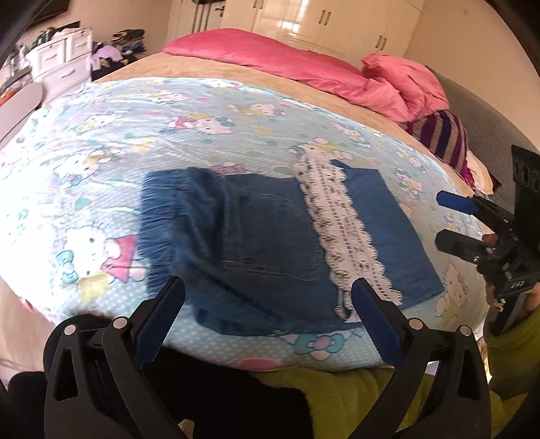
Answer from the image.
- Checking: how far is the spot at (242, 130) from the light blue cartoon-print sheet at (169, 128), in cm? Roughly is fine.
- It's about 13 centimeters.
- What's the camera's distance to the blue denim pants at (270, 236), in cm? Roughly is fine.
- About 20 centimeters from the camera.
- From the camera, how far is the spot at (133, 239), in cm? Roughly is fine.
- Close to 17 centimeters.
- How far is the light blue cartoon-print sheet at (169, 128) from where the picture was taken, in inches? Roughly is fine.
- 12 inches from the camera.
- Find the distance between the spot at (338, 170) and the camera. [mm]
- Roughly 279 millimeters from the viewpoint.
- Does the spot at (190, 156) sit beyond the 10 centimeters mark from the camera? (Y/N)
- Y
